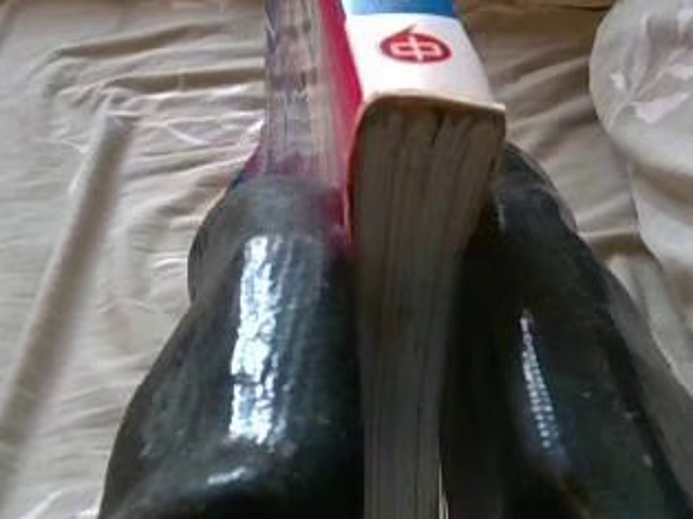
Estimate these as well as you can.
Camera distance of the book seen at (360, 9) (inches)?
3.1 in
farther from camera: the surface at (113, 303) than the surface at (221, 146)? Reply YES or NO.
NO
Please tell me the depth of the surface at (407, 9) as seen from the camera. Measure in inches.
3.1 in
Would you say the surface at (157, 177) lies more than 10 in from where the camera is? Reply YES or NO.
YES
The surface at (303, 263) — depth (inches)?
2.6 in
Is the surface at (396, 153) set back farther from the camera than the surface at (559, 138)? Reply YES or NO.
NO
